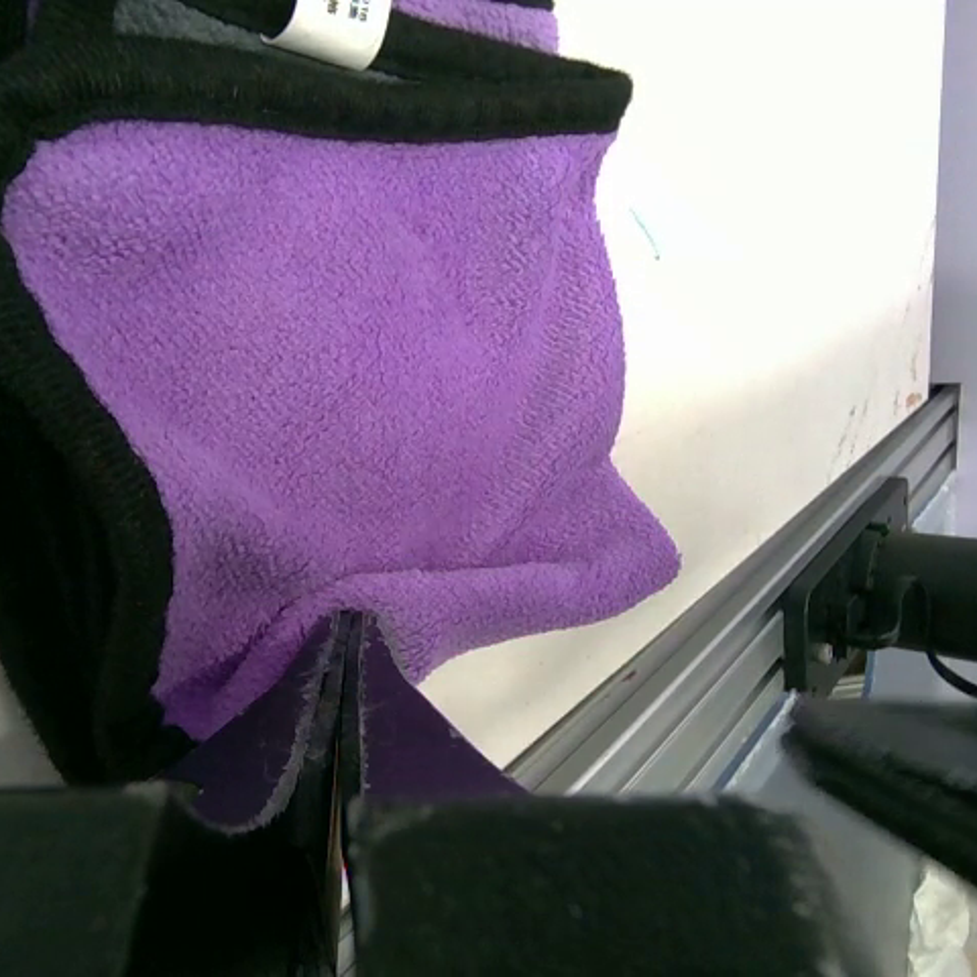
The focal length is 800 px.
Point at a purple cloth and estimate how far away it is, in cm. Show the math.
Pixel: (351, 347)
Endpoints: (294, 136), (433, 666)
Span in pixels = √((433 − 294)² + (666 − 136)²) = 548 px
Physical span ≈ 9.6 cm
Depth = focal length × physical span ÷ span in pixels = 800 × 9.6 ÷ 548 = 14.0 cm
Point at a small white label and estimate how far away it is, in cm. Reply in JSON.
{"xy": [340, 31], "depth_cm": 12.1}
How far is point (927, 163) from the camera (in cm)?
51.3
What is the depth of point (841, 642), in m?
0.392
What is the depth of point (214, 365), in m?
0.121
